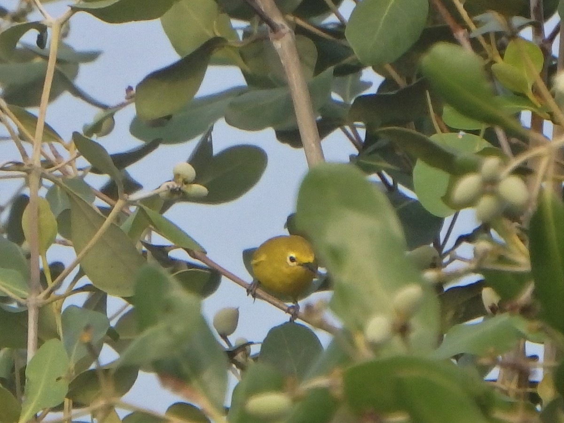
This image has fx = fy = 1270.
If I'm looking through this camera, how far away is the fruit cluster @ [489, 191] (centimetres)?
64.8 cm.
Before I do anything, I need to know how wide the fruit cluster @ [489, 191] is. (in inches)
1.5 in.
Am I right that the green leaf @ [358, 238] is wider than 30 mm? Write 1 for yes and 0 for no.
1
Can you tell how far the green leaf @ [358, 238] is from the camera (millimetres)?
683 mm.
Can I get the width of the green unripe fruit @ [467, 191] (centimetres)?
1.4 cm.
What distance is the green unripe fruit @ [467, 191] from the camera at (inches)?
25.4 in.
